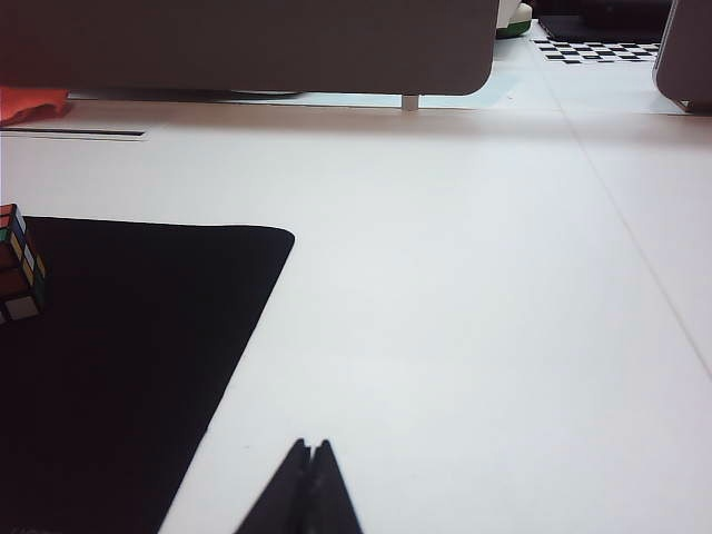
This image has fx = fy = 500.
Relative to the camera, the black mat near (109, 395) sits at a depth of 27.8 cm.
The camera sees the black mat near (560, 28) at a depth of 109.8 cm.
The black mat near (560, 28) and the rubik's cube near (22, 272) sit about 113.3 cm from each other.
